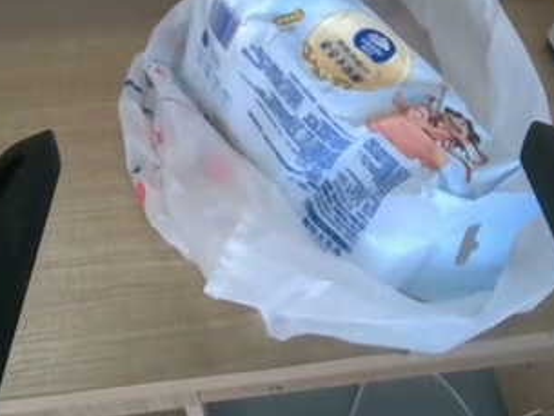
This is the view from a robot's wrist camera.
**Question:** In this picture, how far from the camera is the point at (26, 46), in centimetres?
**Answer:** 42.4 cm.

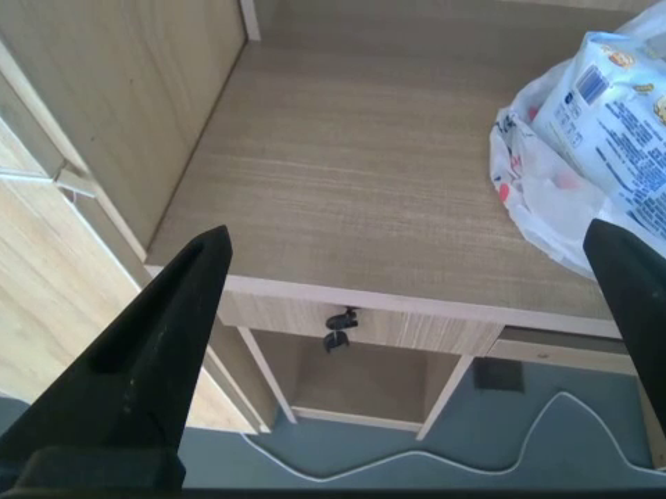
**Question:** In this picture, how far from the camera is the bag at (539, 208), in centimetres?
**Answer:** 36.7 cm.

